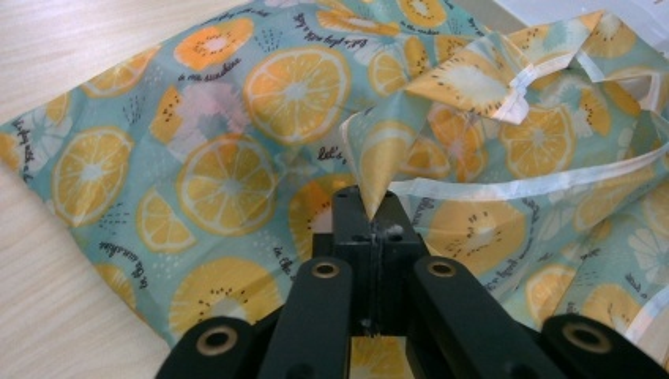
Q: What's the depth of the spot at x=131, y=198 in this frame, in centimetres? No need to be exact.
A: 17 cm or so.
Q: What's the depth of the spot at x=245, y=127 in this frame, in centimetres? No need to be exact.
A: 18 cm or so.
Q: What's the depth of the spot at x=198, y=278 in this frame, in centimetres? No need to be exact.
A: 16 cm or so.
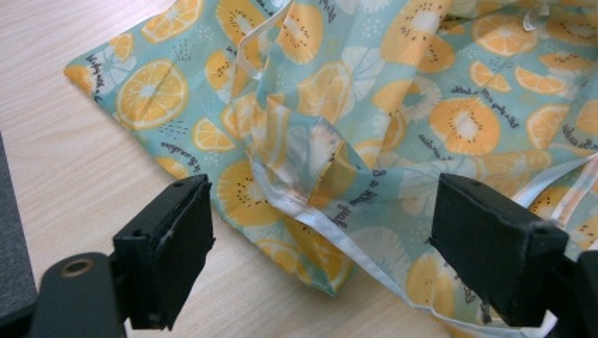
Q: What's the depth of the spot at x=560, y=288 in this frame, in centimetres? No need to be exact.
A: 6 cm or so.
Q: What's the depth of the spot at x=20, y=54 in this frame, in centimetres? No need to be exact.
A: 24 cm or so.
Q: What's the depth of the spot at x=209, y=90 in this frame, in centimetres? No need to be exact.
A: 21 cm or so.
